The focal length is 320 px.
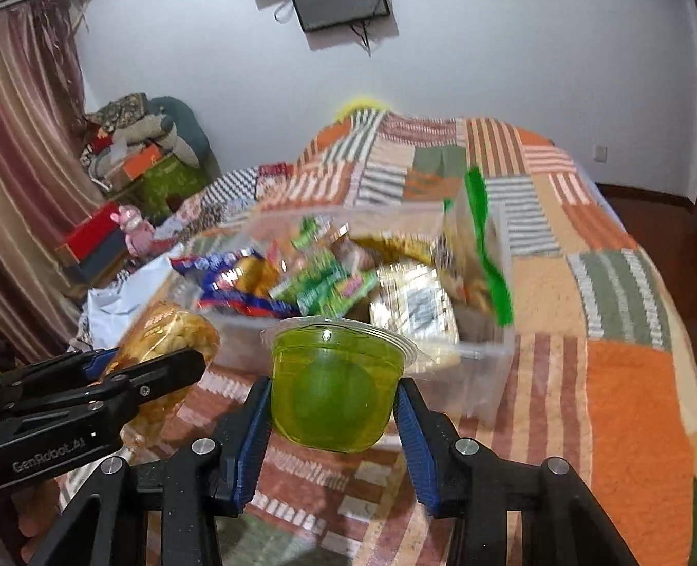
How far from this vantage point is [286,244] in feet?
0.876

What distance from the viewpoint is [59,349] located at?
114.9 cm

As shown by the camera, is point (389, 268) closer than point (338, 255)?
Yes

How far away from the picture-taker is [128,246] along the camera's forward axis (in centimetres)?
94.4

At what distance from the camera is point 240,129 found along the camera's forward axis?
1532 mm

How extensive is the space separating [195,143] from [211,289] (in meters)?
1.644

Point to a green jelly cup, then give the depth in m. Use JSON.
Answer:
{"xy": [335, 379], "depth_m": 0.095}

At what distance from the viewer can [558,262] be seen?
10.59 inches

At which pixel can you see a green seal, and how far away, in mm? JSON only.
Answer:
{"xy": [485, 256], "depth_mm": 149}

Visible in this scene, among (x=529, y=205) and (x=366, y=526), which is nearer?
(x=366, y=526)

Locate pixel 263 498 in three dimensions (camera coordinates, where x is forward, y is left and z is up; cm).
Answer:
(15.4, 5.0, -12.9)

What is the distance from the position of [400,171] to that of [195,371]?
1.713 feet

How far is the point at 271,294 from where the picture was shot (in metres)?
0.225

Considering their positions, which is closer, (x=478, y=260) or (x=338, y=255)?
(x=478, y=260)

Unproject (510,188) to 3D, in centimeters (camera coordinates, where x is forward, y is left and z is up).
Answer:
(47.6, -27.6, 16.6)

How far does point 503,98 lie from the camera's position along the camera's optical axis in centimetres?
119.3

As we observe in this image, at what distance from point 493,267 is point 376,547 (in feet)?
0.512

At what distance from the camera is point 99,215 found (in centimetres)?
88.9

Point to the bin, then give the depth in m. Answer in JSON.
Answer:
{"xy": [489, 348], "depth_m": 0.136}

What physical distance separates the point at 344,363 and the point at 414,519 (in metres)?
0.113
